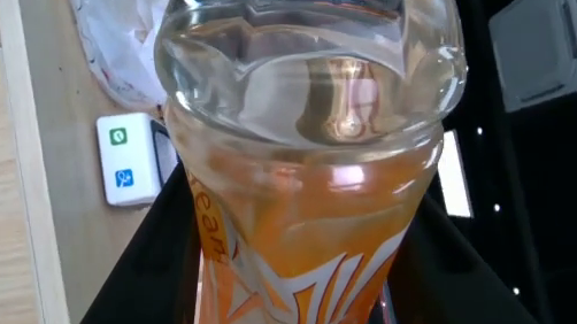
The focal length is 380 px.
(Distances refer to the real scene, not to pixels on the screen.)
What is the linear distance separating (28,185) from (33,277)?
69 mm

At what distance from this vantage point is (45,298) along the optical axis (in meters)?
0.267

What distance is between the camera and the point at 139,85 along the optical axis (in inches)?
18.80

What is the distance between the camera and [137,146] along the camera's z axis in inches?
15.29

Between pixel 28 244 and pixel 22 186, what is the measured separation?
43 mm

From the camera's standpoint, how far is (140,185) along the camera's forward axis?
0.379 meters

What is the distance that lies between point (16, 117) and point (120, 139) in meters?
0.114

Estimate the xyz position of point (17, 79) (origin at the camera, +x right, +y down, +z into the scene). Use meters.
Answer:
(-0.210, -0.064, 0.281)

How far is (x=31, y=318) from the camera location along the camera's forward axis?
0.258 metres

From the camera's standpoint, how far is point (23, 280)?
26.1 centimetres

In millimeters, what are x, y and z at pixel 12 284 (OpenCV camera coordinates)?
(-203, 90, 260)

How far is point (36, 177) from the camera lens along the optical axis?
0.276 m

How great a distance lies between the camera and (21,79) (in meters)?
0.281

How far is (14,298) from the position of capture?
259 millimetres

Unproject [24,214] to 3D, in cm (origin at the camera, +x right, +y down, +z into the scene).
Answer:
(-19.7, 3.9, 26.7)

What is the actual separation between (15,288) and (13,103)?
139 millimetres

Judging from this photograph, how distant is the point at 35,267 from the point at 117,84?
9.95 inches
